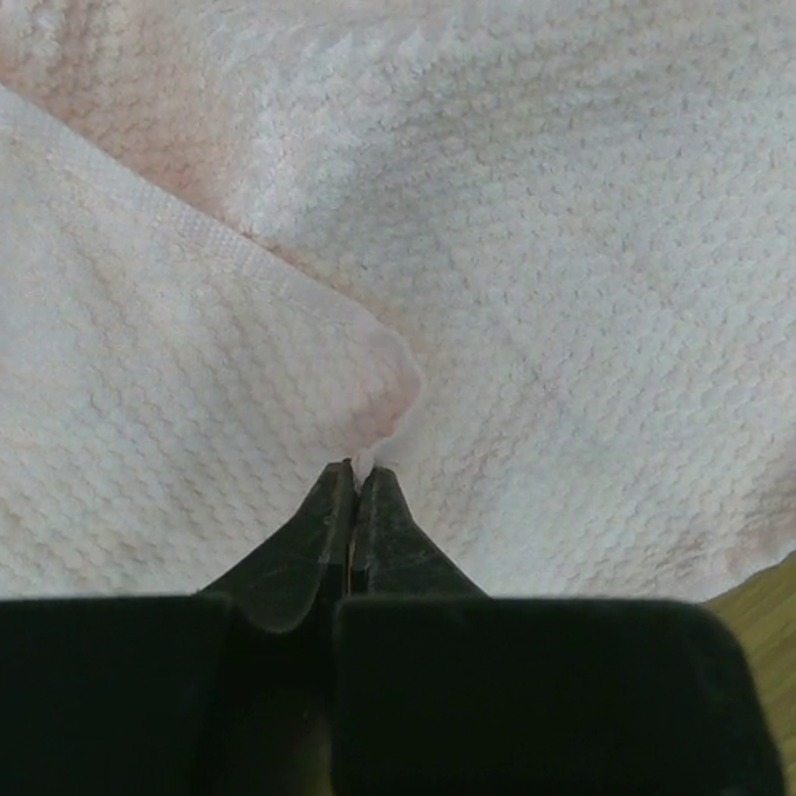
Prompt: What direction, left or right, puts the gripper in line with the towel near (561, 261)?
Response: right

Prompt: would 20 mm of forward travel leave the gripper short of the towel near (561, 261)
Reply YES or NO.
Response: YES

